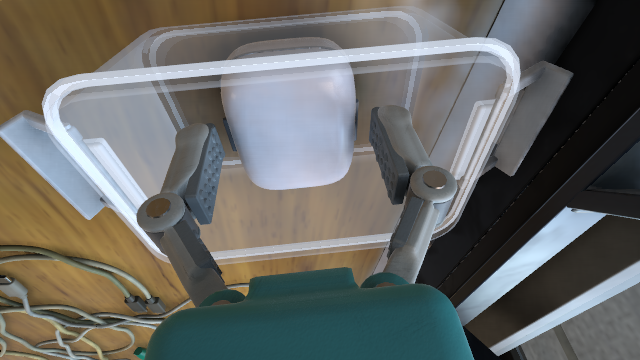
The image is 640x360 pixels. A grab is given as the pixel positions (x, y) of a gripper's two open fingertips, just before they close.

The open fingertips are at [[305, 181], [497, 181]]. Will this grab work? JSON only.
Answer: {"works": true}

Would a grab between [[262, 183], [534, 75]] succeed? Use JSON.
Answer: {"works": false, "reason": "slips"}

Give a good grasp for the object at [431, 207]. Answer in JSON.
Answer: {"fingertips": [[315, 224], [530, 128]]}

